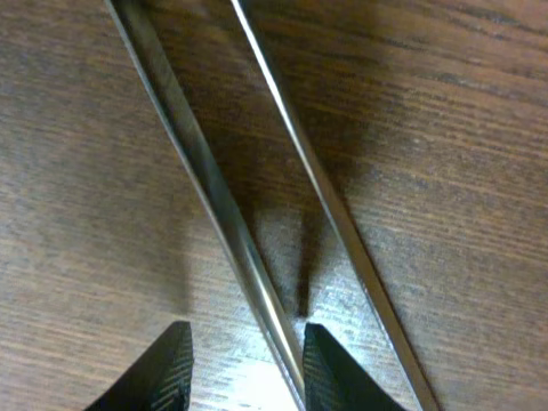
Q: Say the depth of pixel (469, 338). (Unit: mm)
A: 116 mm
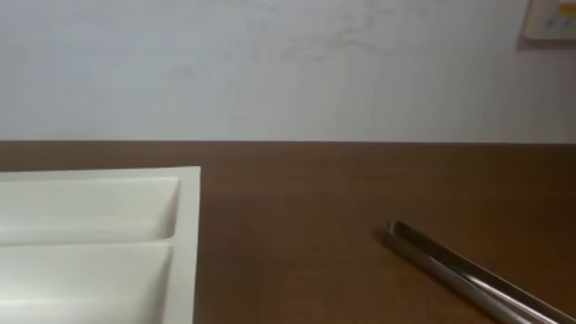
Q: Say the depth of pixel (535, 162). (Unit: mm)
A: 614 mm
